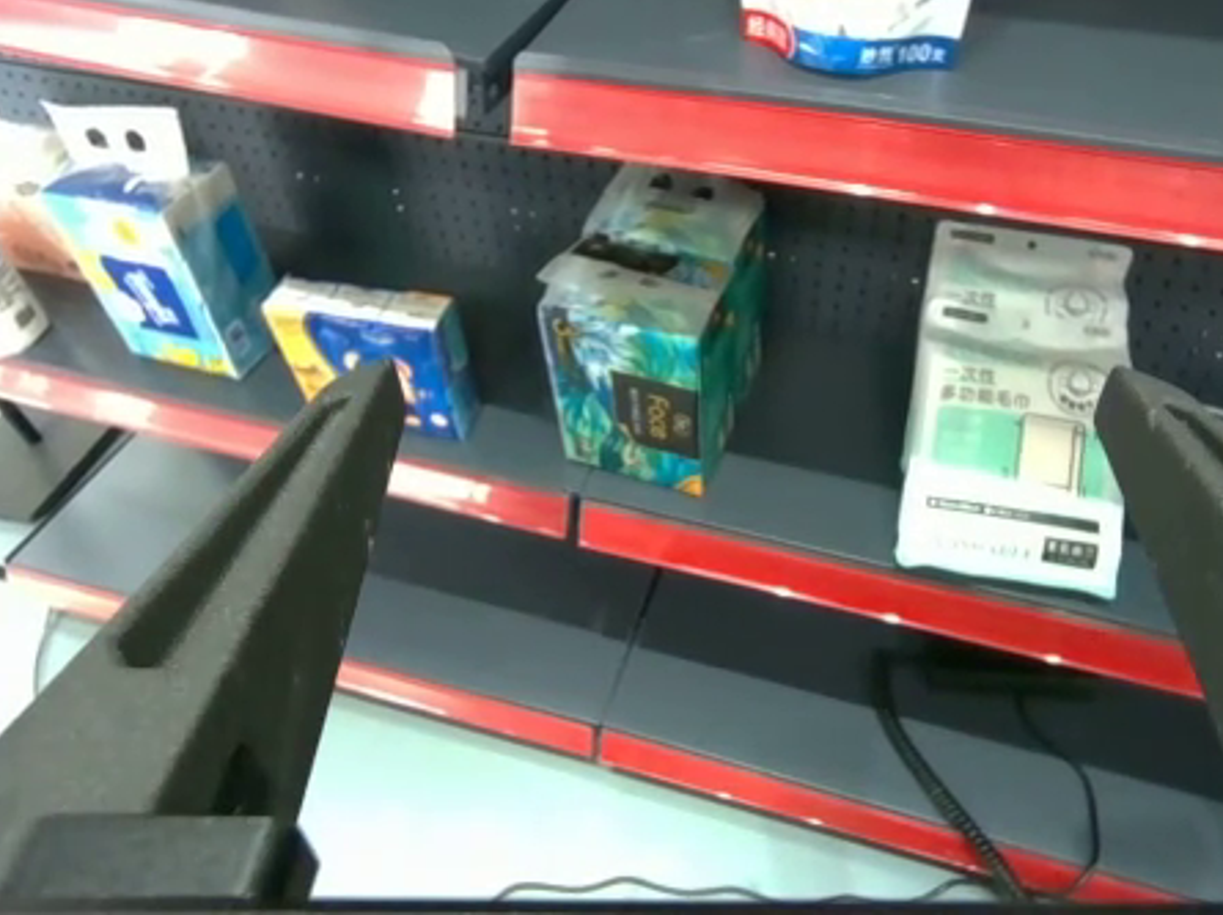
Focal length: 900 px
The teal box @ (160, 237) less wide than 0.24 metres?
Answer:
Yep
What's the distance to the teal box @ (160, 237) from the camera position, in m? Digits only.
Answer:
0.753
